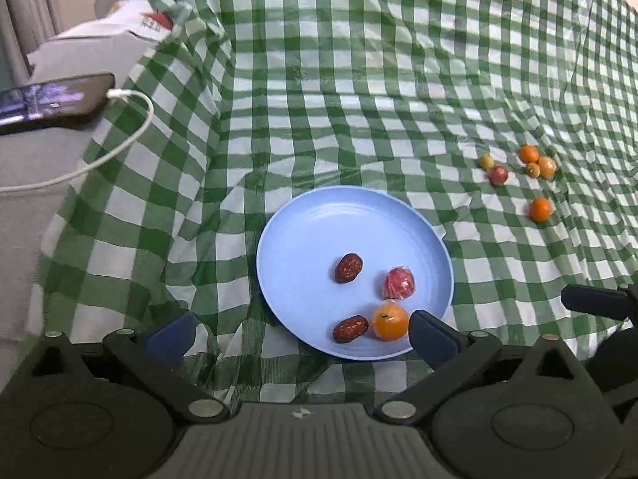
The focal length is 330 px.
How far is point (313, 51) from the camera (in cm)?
54.2
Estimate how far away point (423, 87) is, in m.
0.567
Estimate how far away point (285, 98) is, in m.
0.526
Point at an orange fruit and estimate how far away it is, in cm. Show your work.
Position in the image: (391, 319)
Endpoints: (376, 336), (404, 308)
Apparent span = √((404 − 376)² + (336 − 308)²) = 40 px
True span ≈ 3.5 cm
Distance = focal length × true span ÷ apparent span = 330 × 3.5 ÷ 40 = 28.9 cm
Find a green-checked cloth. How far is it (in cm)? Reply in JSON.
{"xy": [315, 62], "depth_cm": 55.2}
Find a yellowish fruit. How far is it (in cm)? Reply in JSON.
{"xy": [486, 161], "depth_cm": 45.2}
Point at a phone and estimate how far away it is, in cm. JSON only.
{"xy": [69, 102], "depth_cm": 22.3}
